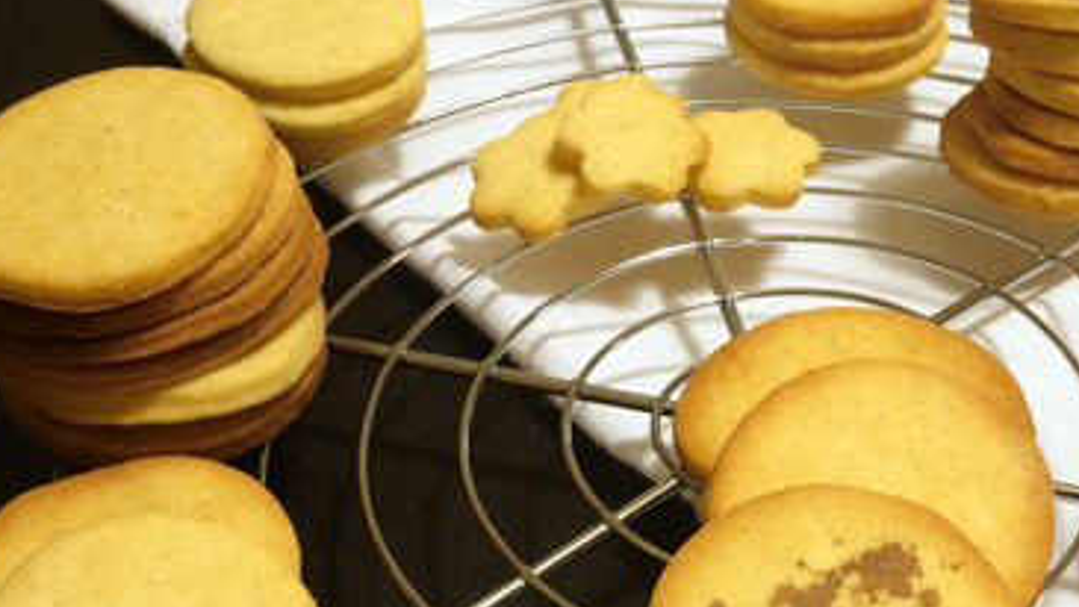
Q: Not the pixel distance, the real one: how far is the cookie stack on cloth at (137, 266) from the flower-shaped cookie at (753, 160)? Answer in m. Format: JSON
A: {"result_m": 0.127}
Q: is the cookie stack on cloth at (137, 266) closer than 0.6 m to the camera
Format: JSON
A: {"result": true}
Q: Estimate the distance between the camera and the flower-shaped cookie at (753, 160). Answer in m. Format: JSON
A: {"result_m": 0.404}
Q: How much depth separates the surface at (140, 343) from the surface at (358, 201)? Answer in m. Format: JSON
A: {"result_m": 0.086}
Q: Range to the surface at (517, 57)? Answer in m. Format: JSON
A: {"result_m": 0.462}
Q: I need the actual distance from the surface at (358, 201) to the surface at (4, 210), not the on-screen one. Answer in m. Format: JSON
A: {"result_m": 0.098}
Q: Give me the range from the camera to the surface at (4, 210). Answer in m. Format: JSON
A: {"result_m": 0.342}
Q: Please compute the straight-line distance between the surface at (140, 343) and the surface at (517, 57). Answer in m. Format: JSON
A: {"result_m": 0.150}
